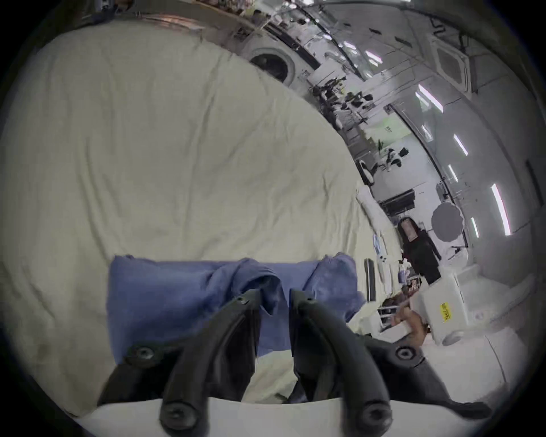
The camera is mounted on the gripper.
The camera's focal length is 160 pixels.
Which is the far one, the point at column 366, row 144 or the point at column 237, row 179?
the point at column 366, row 144
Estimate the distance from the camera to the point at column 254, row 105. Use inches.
14.8 in
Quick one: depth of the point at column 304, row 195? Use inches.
15.1 in
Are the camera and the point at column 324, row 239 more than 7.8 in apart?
yes
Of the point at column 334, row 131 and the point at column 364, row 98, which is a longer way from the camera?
the point at column 364, row 98
